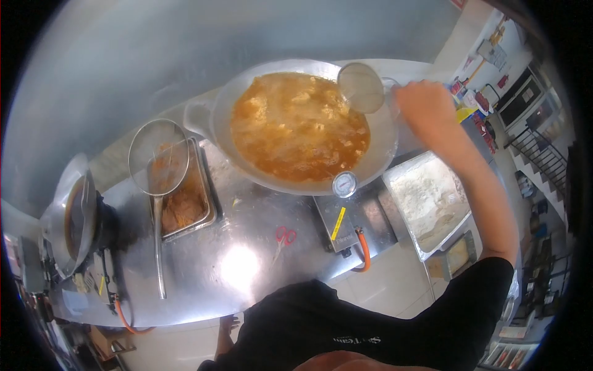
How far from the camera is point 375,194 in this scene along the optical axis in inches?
29.35

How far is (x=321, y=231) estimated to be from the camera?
25.91 inches

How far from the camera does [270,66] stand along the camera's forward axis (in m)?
0.568

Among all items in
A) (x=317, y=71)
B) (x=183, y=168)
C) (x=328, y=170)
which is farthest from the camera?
(x=183, y=168)

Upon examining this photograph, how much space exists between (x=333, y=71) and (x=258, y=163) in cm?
42.9

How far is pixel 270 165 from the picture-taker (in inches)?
18.40

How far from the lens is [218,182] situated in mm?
692

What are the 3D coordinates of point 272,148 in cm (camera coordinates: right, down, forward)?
(-4.7, -10.5, 48.2)

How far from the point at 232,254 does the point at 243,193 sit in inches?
8.70

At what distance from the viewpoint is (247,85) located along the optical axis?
0.535m

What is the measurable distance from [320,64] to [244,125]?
34.8 cm

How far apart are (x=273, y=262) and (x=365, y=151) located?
0.451 meters

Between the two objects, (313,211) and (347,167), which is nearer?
(347,167)

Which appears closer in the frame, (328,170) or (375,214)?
(328,170)

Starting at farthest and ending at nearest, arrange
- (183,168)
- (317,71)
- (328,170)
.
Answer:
(183,168), (317,71), (328,170)

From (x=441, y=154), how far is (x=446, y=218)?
2.386 ft

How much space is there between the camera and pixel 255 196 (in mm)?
676

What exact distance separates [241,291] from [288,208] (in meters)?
0.339

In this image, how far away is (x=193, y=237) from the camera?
2.041 ft

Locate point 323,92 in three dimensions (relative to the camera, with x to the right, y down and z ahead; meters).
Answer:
(0.105, -0.310, 0.552)

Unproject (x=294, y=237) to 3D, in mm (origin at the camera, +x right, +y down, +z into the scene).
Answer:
(14, 165, 632)

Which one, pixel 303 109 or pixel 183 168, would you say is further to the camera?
pixel 183 168

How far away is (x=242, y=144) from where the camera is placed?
18.93 inches
